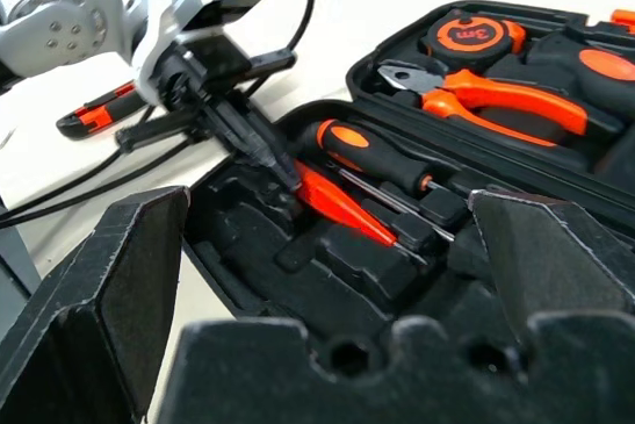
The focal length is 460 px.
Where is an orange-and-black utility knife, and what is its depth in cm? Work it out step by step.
Pixel: (117, 103)
Edges: (94, 100), (107, 126)
Apparent size = sqrt((107 - 94)^2 + (126 - 100)^2) = 29 px
Actual size ≈ 2.7 cm
Depth = focal length * actual size / apparent size = 460 * 2.7 / 29 = 42.8 cm
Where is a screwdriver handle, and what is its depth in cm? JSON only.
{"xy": [358, 149], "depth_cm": 26.5}
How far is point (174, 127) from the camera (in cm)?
26.9
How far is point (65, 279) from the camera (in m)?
0.063
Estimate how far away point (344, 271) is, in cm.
22.0
